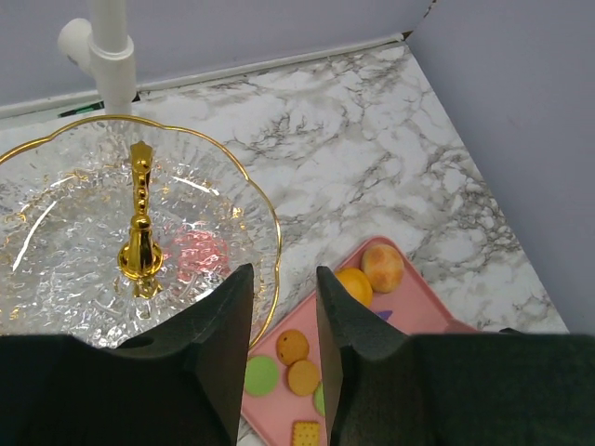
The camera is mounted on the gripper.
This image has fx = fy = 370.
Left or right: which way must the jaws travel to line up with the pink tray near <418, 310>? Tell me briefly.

Easy: right.

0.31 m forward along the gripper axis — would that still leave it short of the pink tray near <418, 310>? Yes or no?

no

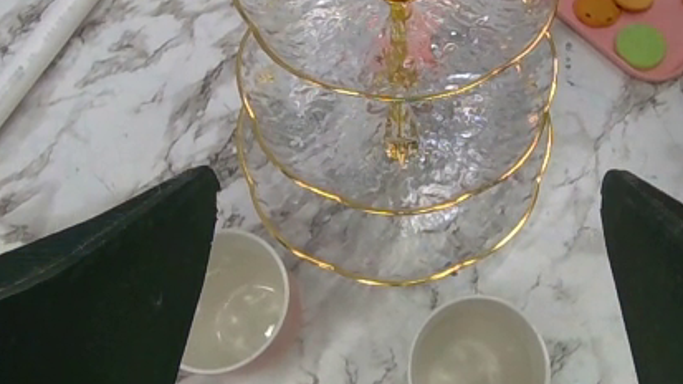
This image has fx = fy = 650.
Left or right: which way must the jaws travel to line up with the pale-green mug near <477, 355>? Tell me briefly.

Easy: right.

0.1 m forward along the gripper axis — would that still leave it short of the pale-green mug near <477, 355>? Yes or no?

no

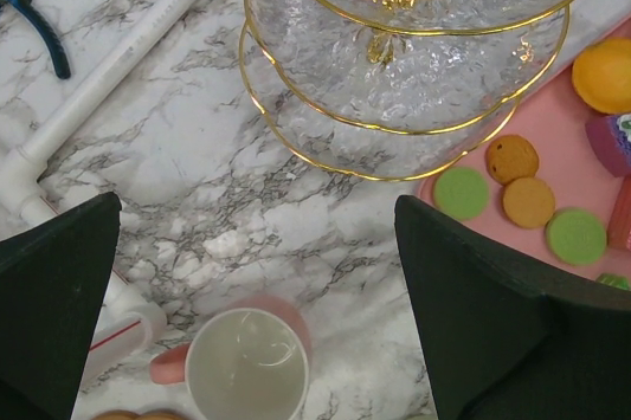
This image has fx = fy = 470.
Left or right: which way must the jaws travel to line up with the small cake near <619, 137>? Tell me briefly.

Easy: right.

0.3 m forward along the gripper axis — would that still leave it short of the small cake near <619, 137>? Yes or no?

no

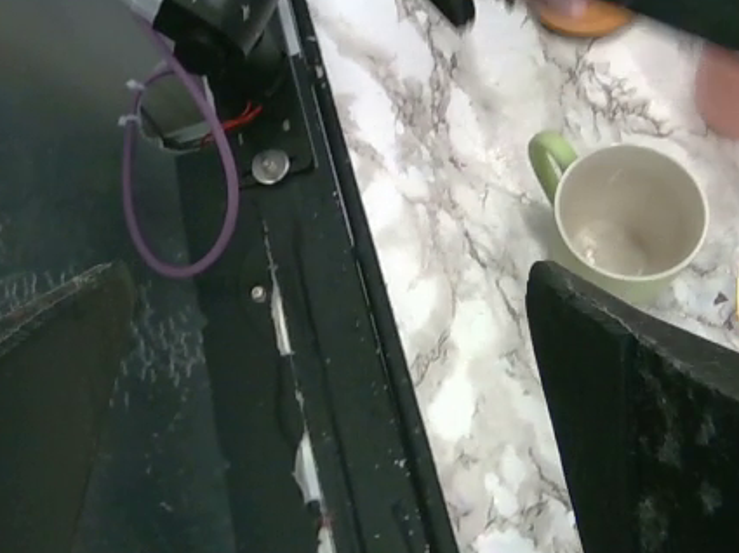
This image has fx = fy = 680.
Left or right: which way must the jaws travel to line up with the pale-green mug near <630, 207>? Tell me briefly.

Easy: right.

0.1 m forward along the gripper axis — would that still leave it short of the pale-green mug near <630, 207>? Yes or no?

yes

